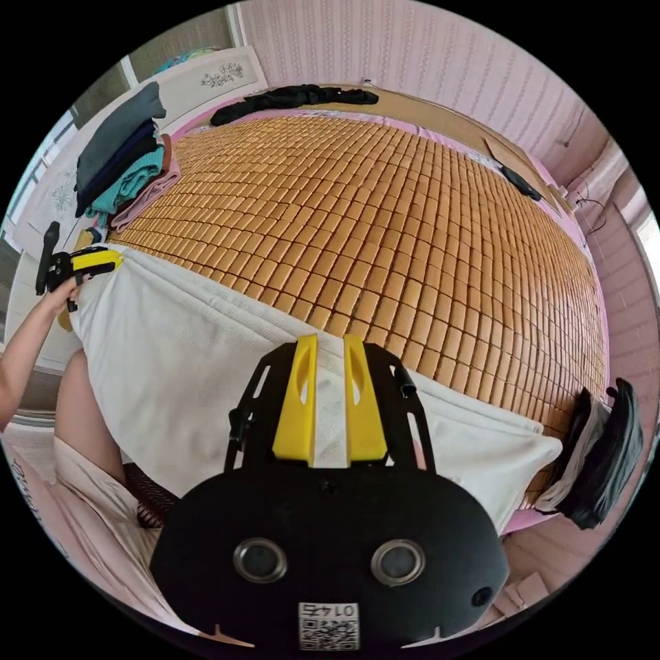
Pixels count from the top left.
**Question:** is the spot at (480, 330) further away than 150 millimeters from cam
Return a boolean.
**Answer:** true

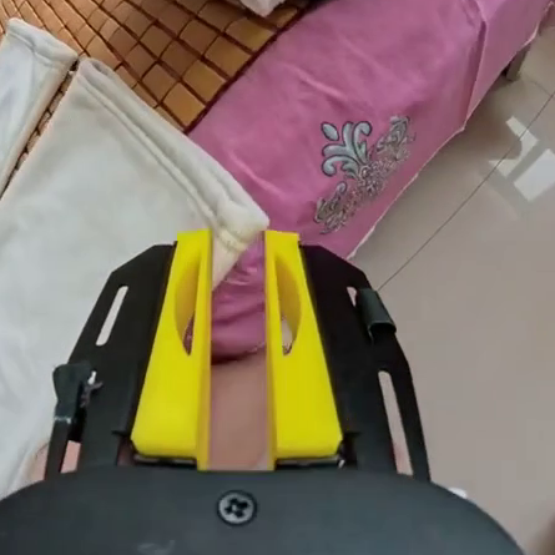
**Question:** is the spot at (210, 126) further away than 100 millimeters from cam
Return a boolean.
**Answer:** true

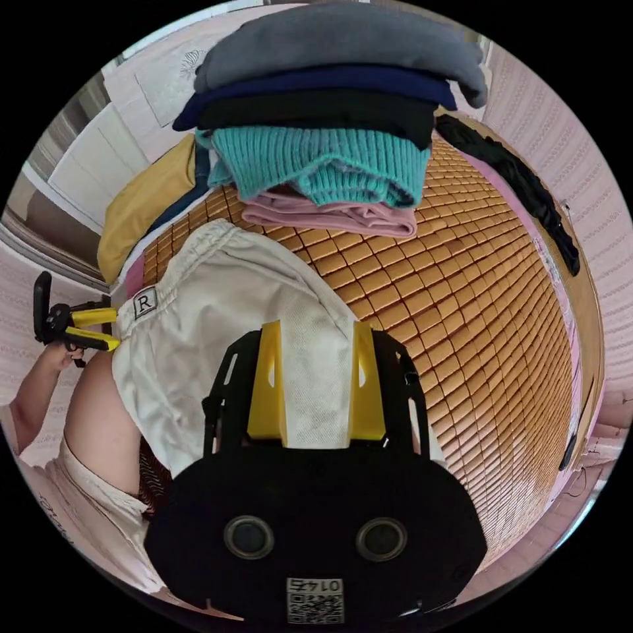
**Question:** is the spot at (349, 281) further away than 150 millimeters from cam
Return a boolean.
**Answer:** true

